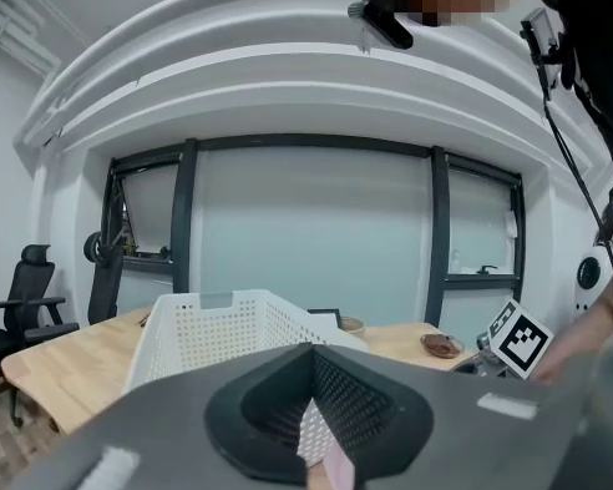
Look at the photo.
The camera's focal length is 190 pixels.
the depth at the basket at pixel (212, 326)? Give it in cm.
40.1 cm
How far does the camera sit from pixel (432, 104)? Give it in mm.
817 mm
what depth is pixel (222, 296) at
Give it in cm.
42.5 cm
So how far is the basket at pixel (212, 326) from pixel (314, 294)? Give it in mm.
845 mm
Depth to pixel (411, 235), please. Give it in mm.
1158 mm
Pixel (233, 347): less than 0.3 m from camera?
No
